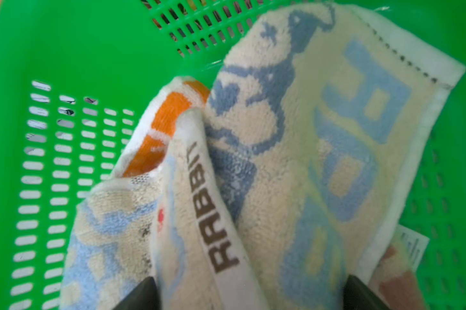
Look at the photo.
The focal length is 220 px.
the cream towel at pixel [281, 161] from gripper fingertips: 5.6 centimetres
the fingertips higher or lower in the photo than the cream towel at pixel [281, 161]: lower
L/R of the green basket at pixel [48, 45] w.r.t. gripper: left
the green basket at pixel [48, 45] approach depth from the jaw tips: 7.6 centimetres
